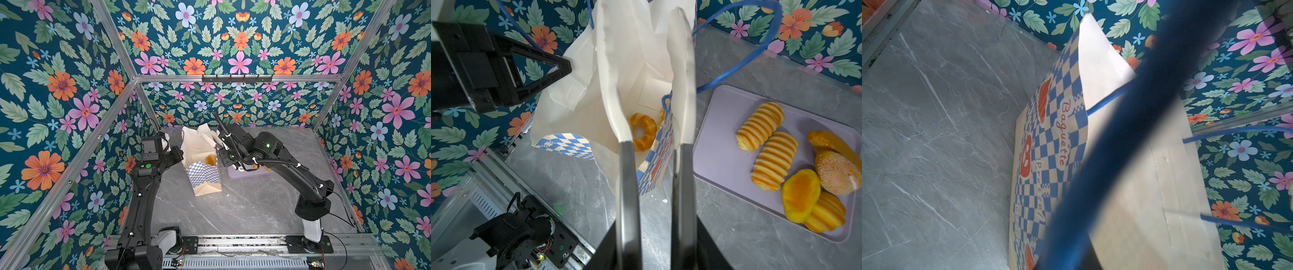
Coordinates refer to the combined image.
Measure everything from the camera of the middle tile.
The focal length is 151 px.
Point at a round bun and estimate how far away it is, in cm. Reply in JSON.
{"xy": [800, 195], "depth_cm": 33.6}
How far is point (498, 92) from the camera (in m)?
0.149
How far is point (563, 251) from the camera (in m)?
0.388
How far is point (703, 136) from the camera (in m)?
0.430
